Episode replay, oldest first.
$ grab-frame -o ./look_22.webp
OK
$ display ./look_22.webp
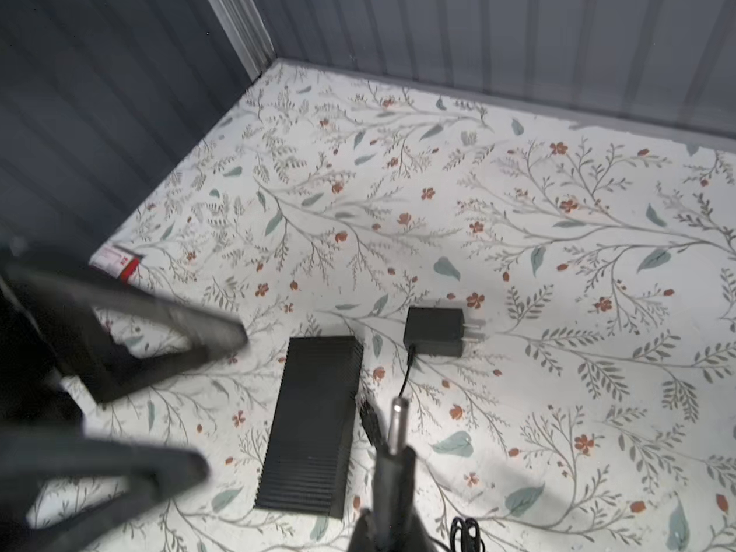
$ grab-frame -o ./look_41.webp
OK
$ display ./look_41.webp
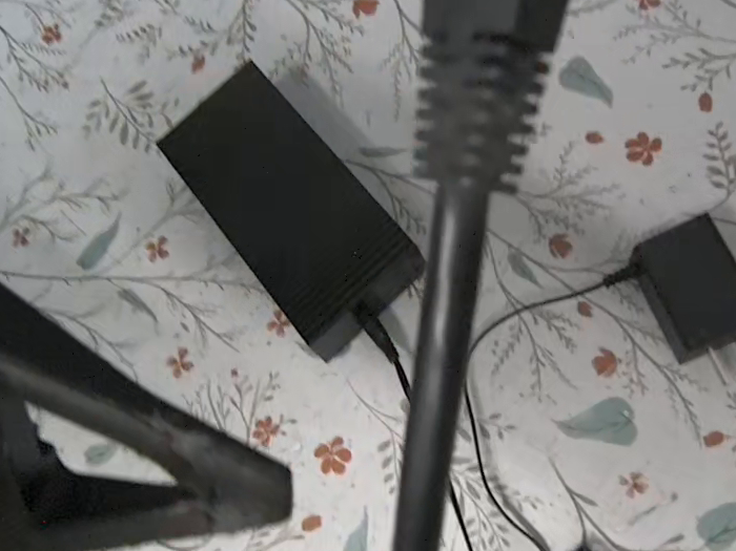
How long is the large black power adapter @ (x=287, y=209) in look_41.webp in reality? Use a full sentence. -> The longest visible dimension of the large black power adapter @ (x=287, y=209) in look_41.webp is 5.6 inches.
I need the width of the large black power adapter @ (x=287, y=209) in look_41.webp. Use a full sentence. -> The large black power adapter @ (x=287, y=209) in look_41.webp measures 2.5 inches across.
